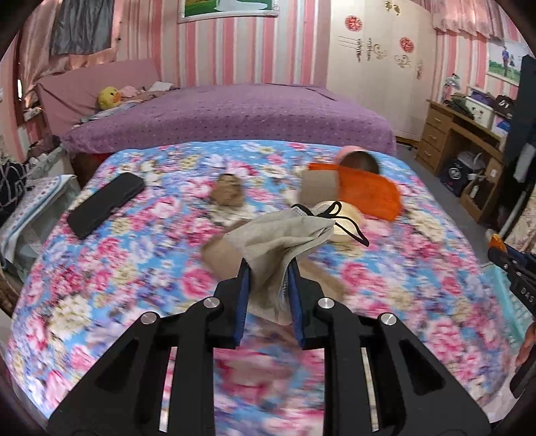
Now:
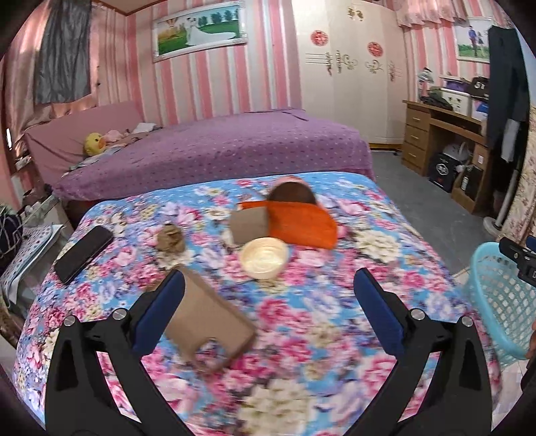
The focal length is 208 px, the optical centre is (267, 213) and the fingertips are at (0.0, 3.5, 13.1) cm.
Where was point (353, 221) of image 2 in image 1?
[404, 200]
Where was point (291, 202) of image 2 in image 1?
[359, 170]
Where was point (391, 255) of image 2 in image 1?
[439, 236]
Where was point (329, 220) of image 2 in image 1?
[393, 194]
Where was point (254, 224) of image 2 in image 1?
[324, 187]
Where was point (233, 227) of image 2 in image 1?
[303, 186]
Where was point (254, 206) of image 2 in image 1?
[324, 168]
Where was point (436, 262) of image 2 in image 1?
[469, 249]
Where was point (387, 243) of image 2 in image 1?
[435, 225]
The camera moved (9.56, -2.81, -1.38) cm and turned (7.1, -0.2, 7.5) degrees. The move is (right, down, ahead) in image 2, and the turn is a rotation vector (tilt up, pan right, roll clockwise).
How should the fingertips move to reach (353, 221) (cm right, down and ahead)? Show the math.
Same point in image 1: (404, 200)
Lens distortion: too large to triangulate
Estimated depth ≈ 31.2 cm
Right of the camera ≈ 13.7 cm
Down from the camera ≈ 1.3 cm
Offset = (right, down, depth) − fingertips = (13.7, 1.3, 31.2) − (0.0, 3.5, 13.1) = (13.7, -2.2, 18.1) cm
Between the fingers? no
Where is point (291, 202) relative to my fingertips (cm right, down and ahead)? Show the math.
Same point in image 1: (359, 170)
Lens distortion: too large to triangulate
Estimated depth ≈ 30.2 cm
Right of the camera = (x − centre x) × depth / focal length = (291 − 267) × 30.2 / 208 = 3.5 cm
Down from the camera = (y − centre y) × depth / focal length = (202 − 213) × 30.2 / 208 = -1.6 cm
Offset = (right, down, depth) − fingertips = (3.5, -1.6, 30.2) − (0.0, 3.5, 13.1) = (3.5, -5.1, 17.1) cm
Between the fingers? no
